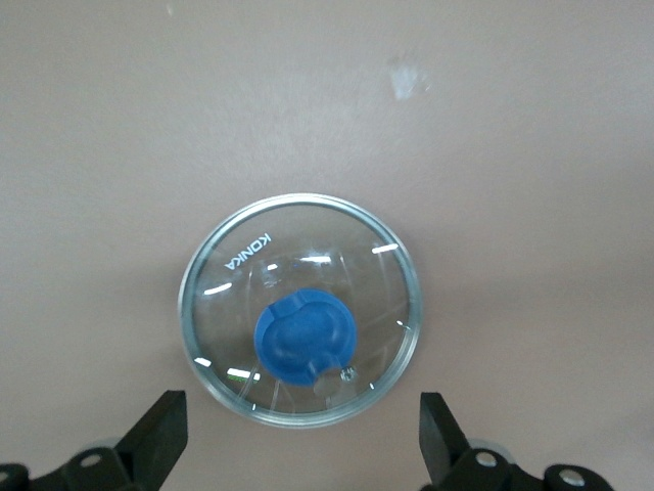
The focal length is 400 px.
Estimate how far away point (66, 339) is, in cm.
27.8
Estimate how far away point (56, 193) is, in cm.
26.4
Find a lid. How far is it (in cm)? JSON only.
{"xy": [300, 301], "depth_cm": 23.9}
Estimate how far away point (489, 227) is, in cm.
29.3
